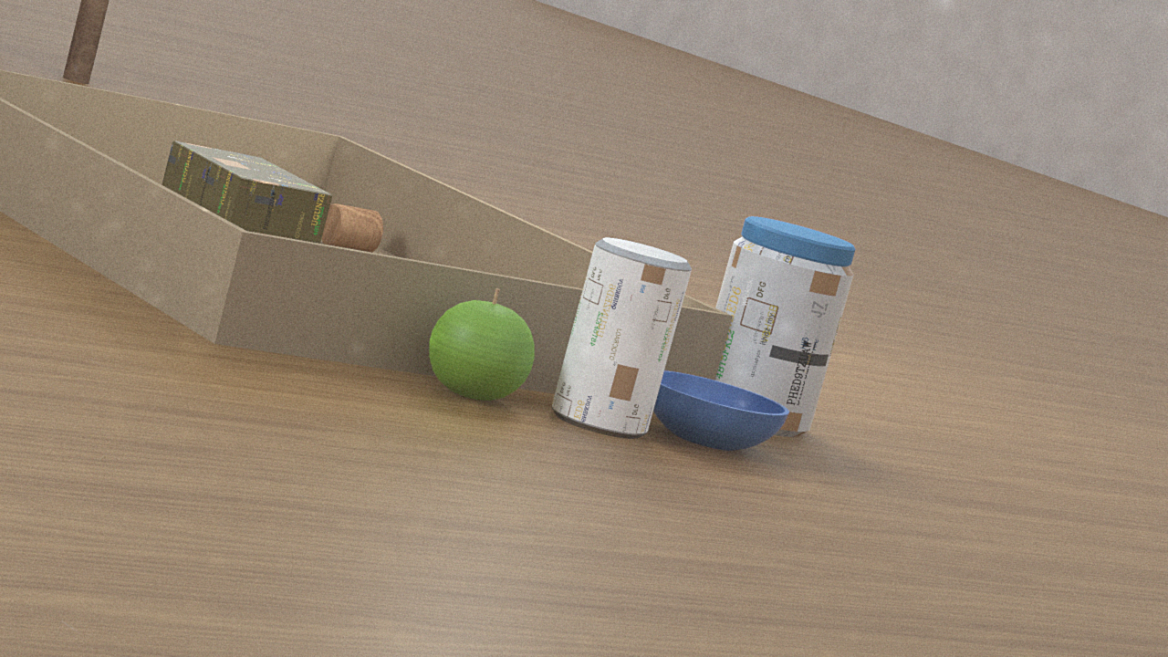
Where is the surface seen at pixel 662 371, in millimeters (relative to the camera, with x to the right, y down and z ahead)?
(52, 29, 2088)

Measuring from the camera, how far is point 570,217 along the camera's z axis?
325.6cm

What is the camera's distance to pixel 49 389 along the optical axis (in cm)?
175.9

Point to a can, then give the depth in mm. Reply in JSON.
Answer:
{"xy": [620, 338], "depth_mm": 2061}

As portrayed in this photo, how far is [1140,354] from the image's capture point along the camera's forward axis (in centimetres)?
340.5

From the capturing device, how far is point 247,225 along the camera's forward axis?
233.7 centimetres

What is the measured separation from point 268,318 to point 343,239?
1.689ft

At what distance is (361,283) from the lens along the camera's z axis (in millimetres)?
2074

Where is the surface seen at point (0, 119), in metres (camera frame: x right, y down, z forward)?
(-0.435, -0.156, 2.345)

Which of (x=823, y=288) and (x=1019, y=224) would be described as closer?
(x=823, y=288)

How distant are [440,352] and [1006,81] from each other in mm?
4276

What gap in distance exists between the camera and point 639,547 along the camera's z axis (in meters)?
1.760

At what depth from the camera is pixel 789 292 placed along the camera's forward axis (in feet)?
7.309

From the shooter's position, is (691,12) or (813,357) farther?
(691,12)

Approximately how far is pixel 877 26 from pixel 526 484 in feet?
15.676

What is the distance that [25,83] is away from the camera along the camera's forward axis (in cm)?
255.3

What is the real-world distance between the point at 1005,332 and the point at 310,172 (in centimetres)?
88.4

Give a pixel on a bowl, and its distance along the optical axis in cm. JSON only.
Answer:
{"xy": [716, 412], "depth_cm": 210.1}
